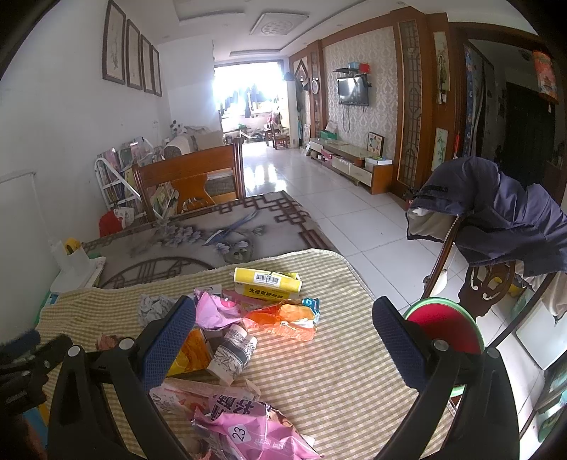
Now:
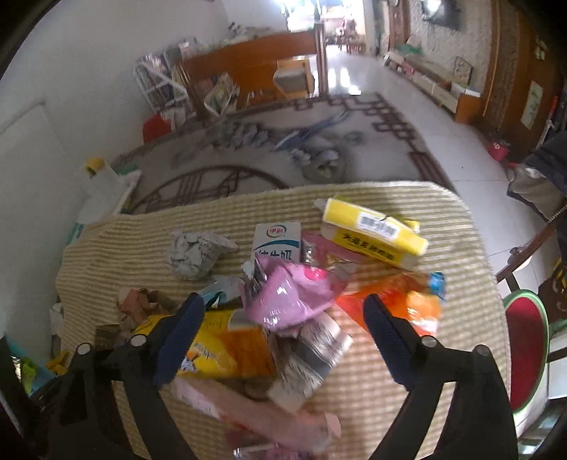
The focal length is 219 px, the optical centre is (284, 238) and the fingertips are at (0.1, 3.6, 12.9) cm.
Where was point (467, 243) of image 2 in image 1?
[343, 279]
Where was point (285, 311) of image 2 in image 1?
[210, 318]
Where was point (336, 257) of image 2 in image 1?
[246, 303]
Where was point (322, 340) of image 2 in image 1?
[236, 338]
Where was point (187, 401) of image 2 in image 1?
[157, 397]
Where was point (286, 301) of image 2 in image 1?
[210, 313]
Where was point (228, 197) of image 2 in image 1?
[175, 277]
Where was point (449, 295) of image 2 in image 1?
[331, 313]
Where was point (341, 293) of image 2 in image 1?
[245, 315]
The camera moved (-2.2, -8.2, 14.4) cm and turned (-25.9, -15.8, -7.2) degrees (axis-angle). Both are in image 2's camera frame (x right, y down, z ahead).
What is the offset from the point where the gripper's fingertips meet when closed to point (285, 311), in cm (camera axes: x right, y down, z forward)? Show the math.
In image 1: (210, 318)
Lens distortion: too large to triangulate
Depth ≈ 14.3 cm
Right of the camera ≈ 0.1 cm
Down from the camera ≈ 5.0 cm
Offset = (right, down, depth) - fingertips = (0.1, 5.0, 14.3) - (0.1, 3.6, 12.9) = (0.0, 1.4, 1.4) cm
If I closed now, would that point be between the fingertips? maybe
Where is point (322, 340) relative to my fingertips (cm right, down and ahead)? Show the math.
In image 1: (236, 338)
Lens distortion: small
Corrected for the turn = (236, 338) rotated by (25.9, 15.8, 7.2) degrees = (295, 229)
Disparity in y = 229 - 340 = -111 px
Pixels from centre = 229 - 238 = -9 px
Depth = (focal length × move down - pixels from centre × move ahead) / disparity = (219 × (-8.2) - (-9) × 14.4) / (-111) = (-1795.8 - (-129.6)) / (-111) = -1666.2 / (-111) = 15.0 cm
Right of the camera ≈ 2.9 cm
Down from the camera ≈ 7.7 cm
Offset = (right, down, depth) - fingertips = (2.9, 7.7, 15.0) - (0.1, 3.6, 12.9) = (2.8, 4.1, 2.1) cm
If I closed now, would that point be between the fingertips? no
